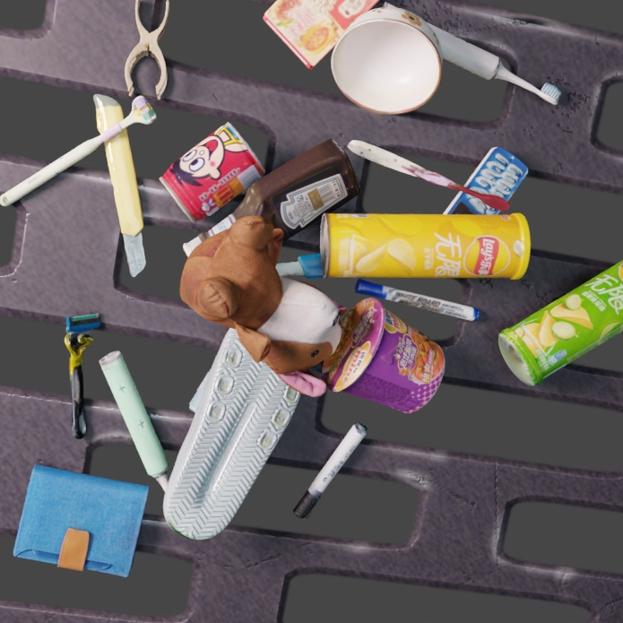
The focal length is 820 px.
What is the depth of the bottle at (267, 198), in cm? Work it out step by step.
Edges: (187, 256), (348, 156)
Physical span across the view ≈ 20.1 cm
Span in pixels = √((348 − 187)² + (256 − 156)²) = 190 px
Distance = focal length × physical span / span in pixels = 820 × 20.1 / 190 = 86.7 cm
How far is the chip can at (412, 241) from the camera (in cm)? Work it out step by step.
Edges: (319, 245), (530, 245)
Physical span across the view ≈ 22.4 cm
Span in pixels = 530 − 319 = 211 px
Distance = focal length × physical span / span in pixels = 820 × 22.4 / 211 = 87.1 cm
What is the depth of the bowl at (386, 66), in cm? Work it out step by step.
Edges: (330, 59), (441, 59)
Physical span across the view ≈ 11.5 cm
Span in pixels = 441 − 330 = 111 px
Distance = focal length × physical span / span in pixels = 820 × 11.5 / 111 = 85.0 cm
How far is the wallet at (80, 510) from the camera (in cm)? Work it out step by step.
Edges: (22, 509), (139, 533)
Physical span across the view ≈ 13.3 cm
Span in pixels = √((139 − 22)² + (533 − 509)²) = 119 px
Distance = focal length × physical span / span in pixels = 820 × 13.3 / 119 = 91.6 cm
